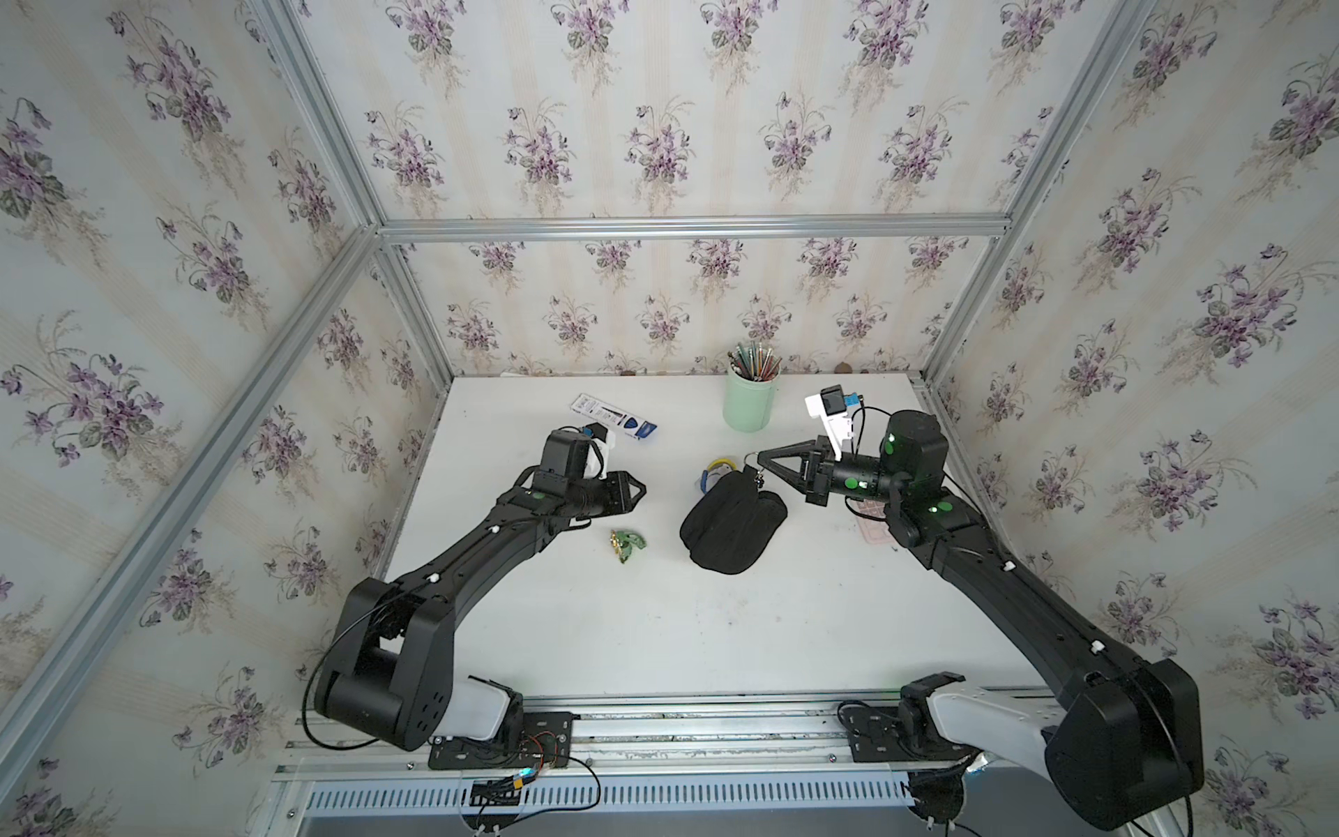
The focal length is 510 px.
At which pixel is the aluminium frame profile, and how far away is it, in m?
(384, 229), 0.950 m
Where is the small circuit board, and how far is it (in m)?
(504, 791), 0.724 m
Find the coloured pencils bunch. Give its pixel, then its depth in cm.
(757, 364), 107.1 cm
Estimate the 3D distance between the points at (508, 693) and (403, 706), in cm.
26.3
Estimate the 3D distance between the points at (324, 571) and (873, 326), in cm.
119.4
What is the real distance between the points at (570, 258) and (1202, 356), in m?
1.02
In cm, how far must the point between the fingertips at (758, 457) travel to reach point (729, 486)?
6.8
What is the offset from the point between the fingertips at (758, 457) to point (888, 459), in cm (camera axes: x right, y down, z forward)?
14.0, -0.5, -9.8
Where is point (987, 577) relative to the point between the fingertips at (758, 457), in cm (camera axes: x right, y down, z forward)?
19.5, 10.5, -20.3
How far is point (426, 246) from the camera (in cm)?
102.5
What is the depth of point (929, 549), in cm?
56.7
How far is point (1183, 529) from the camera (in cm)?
69.1
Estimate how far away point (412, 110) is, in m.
0.83
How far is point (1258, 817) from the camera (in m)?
0.59
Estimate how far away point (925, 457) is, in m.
0.57
